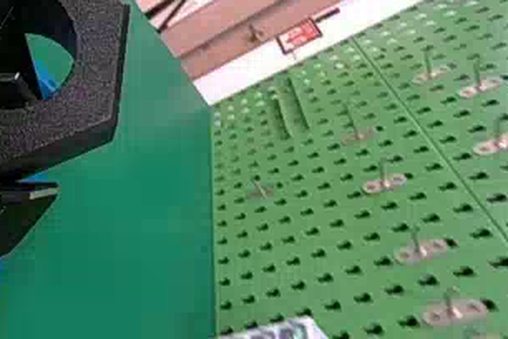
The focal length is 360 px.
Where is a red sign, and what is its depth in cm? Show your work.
Location: (299, 35)
Endpoints: (279, 47), (318, 25)
Span in pixels = √((318 − 279)² + (47 − 25)²) = 45 px
Real span ≈ 17.4 cm
Distance = focal length × real span ÷ span in pixels = 360 × 17.4 ÷ 45 = 139.2 cm
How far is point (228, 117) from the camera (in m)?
1.149
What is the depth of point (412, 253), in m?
0.579
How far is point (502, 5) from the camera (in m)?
0.844
